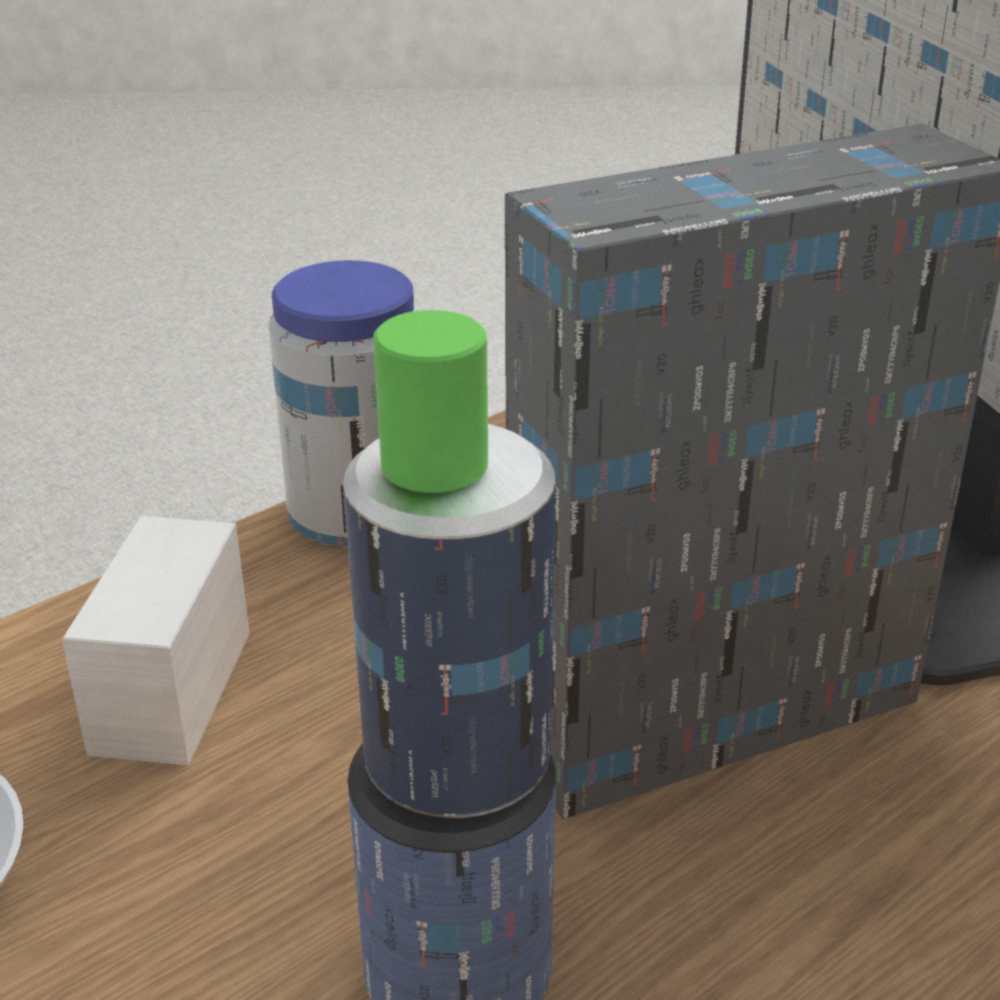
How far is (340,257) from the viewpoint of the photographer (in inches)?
111.44

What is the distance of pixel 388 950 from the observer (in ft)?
1.71

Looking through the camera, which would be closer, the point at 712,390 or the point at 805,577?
the point at 712,390

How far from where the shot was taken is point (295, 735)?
27.04 inches

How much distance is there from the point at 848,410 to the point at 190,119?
3237 mm

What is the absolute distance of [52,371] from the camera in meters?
2.43

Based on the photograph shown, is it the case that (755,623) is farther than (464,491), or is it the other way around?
(755,623)

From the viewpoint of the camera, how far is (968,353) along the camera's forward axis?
0.60 metres

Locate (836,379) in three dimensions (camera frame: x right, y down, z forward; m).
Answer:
(0.134, -0.048, 0.573)

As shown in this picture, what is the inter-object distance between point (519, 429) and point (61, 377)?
1.98 metres

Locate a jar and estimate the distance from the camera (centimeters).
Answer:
(328, 381), 75.4 centimeters

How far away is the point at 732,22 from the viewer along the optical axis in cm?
368.3

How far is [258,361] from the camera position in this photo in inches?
96.73

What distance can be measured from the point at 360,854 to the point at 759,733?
0.757 ft

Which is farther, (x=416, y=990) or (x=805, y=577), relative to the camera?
(x=805, y=577)

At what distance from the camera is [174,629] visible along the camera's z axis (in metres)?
0.64

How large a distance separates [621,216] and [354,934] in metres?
0.30

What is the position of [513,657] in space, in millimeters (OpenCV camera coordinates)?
(4, 50, 455)
